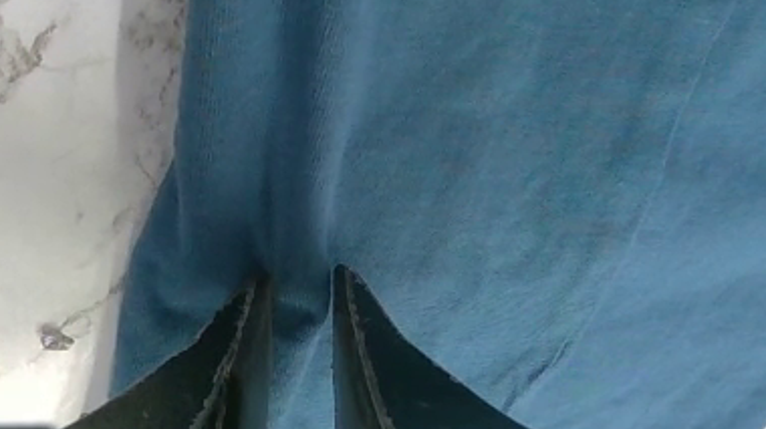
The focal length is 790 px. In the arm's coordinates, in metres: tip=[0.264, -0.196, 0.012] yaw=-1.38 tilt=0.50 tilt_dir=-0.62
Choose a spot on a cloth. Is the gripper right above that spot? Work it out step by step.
Cloth: at (565, 27)
Spot straight below the gripper: (288, 278)
Error right in the image ≈ 0.057 m
Error up in the image ≈ 0.043 m
Image right, in the arm's axes = (cos(yaw), sin(yaw)) = (cos(-1.38), sin(-1.38)) = (0.190, -0.982)
Image up, in the arm's axes = (-sin(yaw), cos(yaw)) = (0.982, 0.190)
Move = error right × image right + error up × image up = 0.057 × (0.190, -0.982) + 0.043 × (0.982, 0.190) = (0.053, -0.048) m
New position = tip + move = (0.264, -0.196) + (0.053, -0.048) = (0.317, -0.244) m
Distance to move = √(0.053² + (-0.048)²) = 0.072 m
Lined up (within 0.02 m)? 0.072 ≥ 0.02, so no
